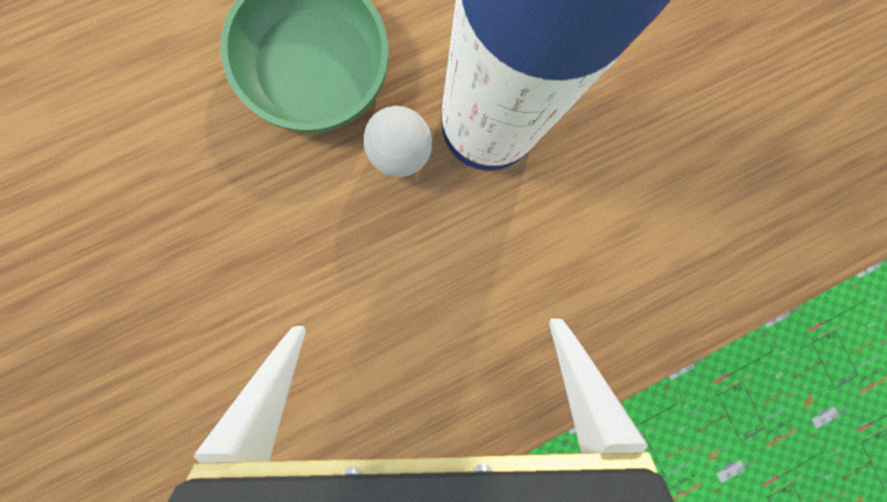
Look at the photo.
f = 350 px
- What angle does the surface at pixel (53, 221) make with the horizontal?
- 0°.
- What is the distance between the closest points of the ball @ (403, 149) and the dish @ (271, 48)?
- 9 mm.
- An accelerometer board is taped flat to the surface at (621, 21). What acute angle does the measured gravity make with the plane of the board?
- 26°.
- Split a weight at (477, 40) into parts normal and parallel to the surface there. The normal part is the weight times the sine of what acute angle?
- 1°.
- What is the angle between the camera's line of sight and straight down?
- 4°.
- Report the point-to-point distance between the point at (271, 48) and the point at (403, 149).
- 126 mm.
